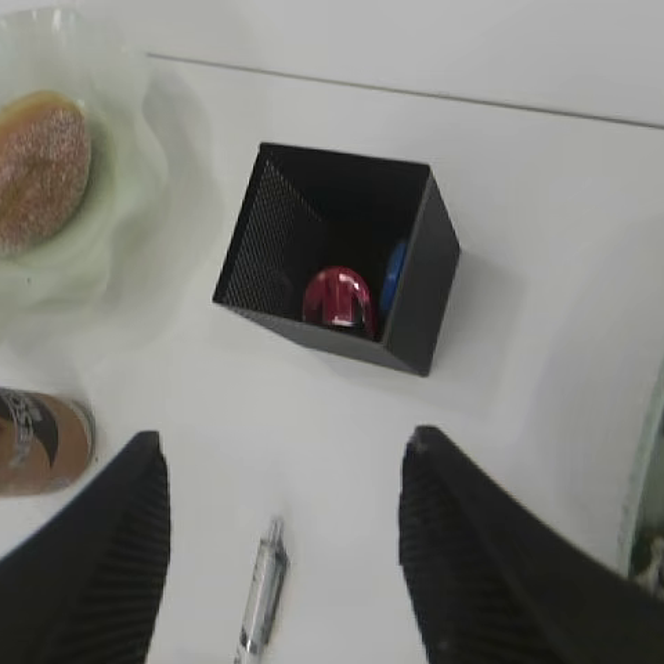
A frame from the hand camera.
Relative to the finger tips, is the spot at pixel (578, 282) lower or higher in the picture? Higher
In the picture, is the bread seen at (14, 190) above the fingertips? Yes
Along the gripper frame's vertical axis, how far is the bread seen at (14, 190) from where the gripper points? Down: 1.1 in
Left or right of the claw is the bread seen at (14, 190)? Left
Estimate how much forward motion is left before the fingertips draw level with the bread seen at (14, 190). 11.3 in
